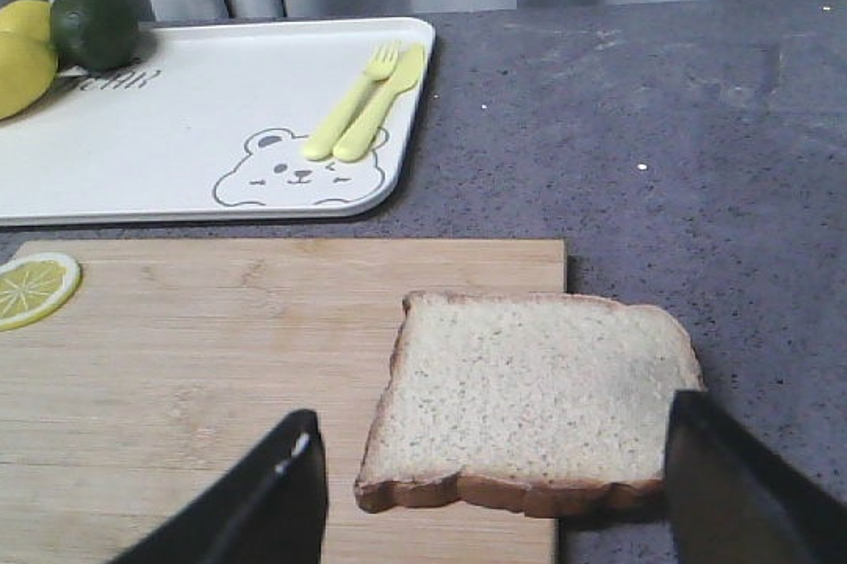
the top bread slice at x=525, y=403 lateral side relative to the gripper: Right.
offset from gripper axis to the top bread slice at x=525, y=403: 1.2 cm right, 10.5 cm down.
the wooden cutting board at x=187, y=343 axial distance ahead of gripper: 25.1 cm.
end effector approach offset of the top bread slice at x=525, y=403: 18.5 cm.
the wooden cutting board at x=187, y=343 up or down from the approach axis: Down.
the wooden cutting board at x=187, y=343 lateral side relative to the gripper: Left.
